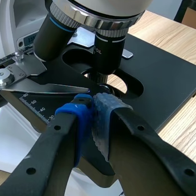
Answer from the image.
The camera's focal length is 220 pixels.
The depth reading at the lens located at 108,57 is 16.9 centimeters.
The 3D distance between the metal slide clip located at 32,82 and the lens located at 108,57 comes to 6.1 centimeters.
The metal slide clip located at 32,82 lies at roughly 17.0 centimeters from the camera.
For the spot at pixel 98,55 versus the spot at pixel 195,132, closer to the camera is the spot at pixel 98,55.
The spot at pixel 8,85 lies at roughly 16.5 centimeters from the camera.
